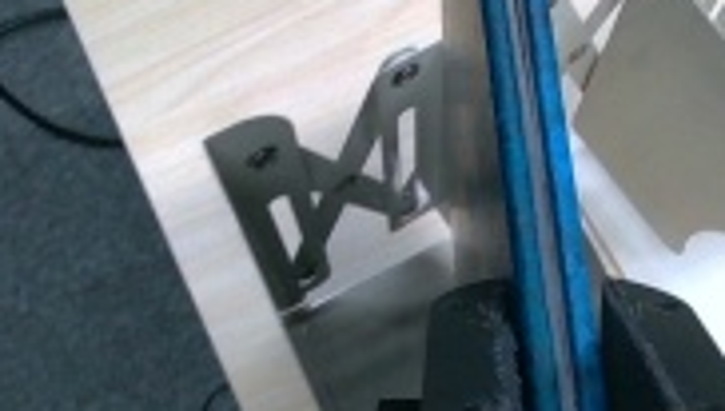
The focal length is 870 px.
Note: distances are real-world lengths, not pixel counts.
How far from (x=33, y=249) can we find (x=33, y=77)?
0.226 meters

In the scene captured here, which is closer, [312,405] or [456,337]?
[456,337]

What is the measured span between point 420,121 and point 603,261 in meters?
0.144

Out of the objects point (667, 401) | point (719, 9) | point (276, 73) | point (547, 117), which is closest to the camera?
point (667, 401)

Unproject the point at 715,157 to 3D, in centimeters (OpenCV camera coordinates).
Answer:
(12.4, -1.7, 29.4)

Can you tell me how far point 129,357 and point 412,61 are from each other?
2.783ft

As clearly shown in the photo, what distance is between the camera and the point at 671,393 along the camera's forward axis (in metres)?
0.075

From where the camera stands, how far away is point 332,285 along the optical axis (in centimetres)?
38.4

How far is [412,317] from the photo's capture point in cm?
38.1

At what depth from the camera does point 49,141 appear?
1.129 meters

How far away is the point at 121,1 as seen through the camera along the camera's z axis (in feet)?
1.468

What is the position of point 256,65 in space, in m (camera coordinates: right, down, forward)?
(-0.048, -0.065, 0.432)

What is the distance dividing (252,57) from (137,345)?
673 millimetres

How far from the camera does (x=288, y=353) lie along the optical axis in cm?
37.9

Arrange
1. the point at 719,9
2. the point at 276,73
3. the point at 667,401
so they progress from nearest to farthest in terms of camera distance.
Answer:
1. the point at 667,401
2. the point at 719,9
3. the point at 276,73

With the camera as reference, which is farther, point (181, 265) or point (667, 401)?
point (181, 265)

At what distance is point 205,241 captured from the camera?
399 millimetres

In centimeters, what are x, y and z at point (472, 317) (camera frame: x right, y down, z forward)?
(1.2, 1.2, 9.6)

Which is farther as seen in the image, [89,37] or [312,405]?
[89,37]

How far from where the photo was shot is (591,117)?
1.196 ft

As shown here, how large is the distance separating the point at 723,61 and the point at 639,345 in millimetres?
205

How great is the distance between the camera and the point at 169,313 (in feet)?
3.420

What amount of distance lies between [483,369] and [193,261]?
323 mm
